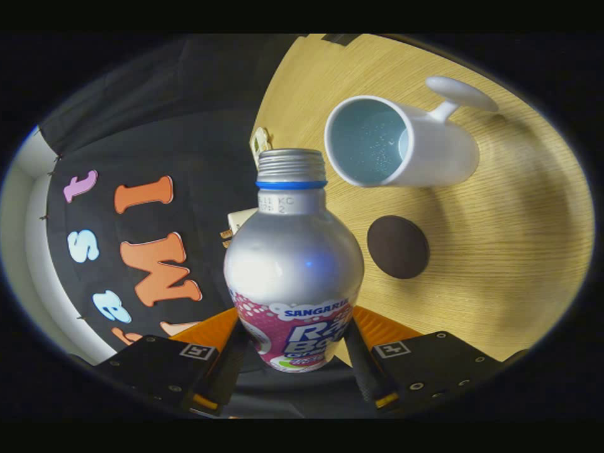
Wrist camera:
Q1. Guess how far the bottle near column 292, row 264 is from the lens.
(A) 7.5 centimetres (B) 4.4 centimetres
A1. A

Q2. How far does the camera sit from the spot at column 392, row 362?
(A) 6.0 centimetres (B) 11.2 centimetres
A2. A

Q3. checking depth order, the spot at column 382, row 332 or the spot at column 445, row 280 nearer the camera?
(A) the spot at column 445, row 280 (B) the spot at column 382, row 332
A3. B

